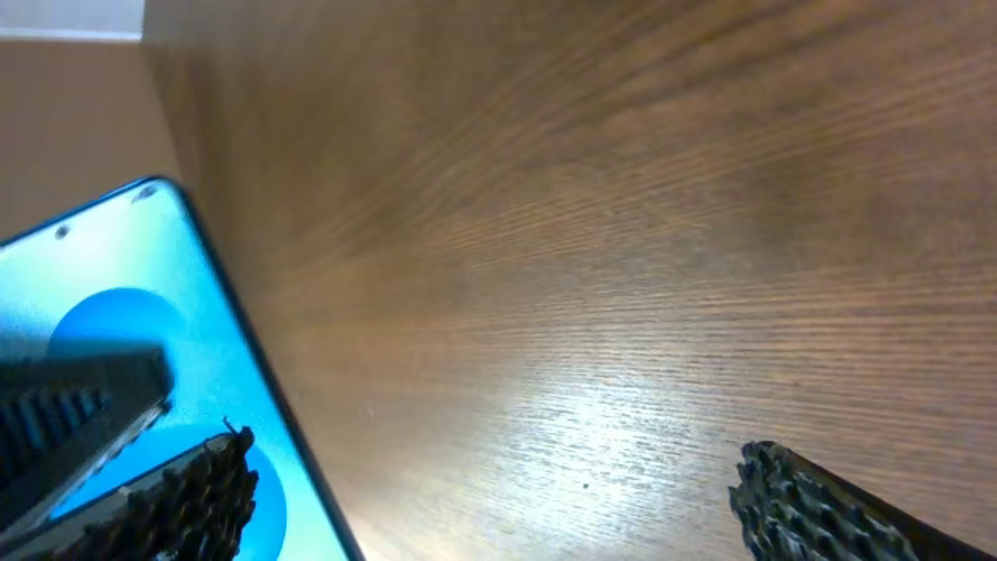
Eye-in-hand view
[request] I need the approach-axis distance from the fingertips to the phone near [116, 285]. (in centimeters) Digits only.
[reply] 6.8
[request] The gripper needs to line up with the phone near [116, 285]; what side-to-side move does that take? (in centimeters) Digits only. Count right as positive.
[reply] -11.8
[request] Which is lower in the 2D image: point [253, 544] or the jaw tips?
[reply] point [253, 544]
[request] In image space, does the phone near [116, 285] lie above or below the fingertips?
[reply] above
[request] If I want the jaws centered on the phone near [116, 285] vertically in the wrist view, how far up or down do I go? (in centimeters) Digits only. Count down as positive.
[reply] -0.5
